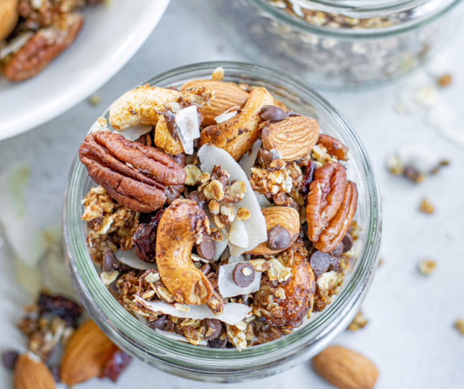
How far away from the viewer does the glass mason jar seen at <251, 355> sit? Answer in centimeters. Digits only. 20.5
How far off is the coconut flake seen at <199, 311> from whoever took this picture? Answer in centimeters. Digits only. 19.2
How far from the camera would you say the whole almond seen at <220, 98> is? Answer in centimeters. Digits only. 20.5
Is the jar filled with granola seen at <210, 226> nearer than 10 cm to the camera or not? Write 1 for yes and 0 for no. 0
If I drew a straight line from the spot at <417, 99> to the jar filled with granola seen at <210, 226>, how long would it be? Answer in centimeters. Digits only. 13.3
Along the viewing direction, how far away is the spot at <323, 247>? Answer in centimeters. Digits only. 19.5
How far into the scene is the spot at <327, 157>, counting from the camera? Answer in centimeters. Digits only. 20.8
